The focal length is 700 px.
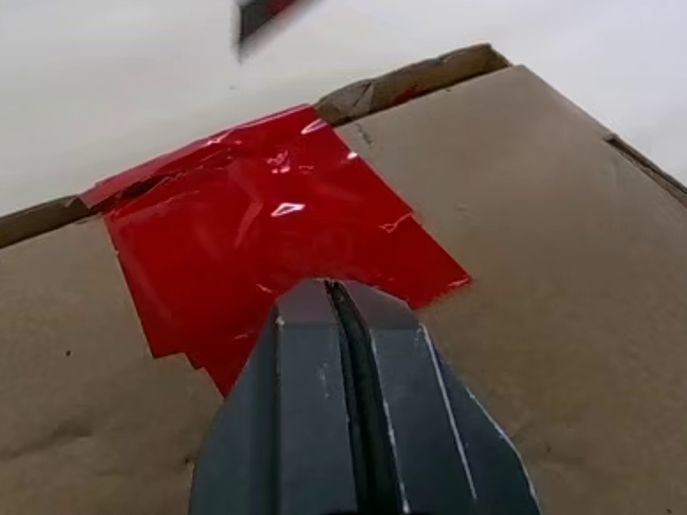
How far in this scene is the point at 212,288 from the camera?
0.112m

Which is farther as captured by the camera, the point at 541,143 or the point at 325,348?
the point at 541,143

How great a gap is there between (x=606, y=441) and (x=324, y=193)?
0.204 feet

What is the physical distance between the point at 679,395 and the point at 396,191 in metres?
0.058

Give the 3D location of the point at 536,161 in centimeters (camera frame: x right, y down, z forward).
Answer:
(3.8, -1.9, 14.1)

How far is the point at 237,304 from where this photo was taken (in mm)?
111

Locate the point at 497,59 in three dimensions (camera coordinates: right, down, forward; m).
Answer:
(0.037, -0.048, 0.173)

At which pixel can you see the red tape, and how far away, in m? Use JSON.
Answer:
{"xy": [269, 238], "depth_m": 0.121}

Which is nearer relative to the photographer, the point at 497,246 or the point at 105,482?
the point at 105,482

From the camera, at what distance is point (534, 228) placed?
0.129 m

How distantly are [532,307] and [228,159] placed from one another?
0.200 ft

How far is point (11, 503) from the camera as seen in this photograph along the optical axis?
8.7cm

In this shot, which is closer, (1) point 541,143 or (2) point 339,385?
(2) point 339,385

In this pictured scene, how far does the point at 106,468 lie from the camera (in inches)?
3.58

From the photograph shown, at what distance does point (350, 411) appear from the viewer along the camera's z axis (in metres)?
0.066

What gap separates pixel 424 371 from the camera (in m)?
0.073

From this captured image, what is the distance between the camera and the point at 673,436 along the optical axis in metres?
0.103

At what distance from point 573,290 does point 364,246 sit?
35 mm
